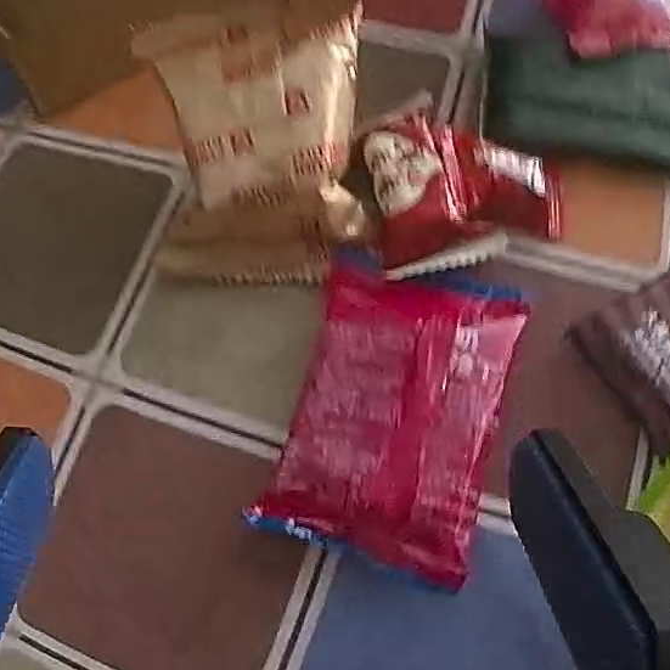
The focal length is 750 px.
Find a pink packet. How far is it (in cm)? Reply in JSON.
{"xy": [394, 423], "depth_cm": 17.3}
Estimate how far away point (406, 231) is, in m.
0.199
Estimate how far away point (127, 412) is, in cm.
20.1
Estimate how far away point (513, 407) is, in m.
0.186
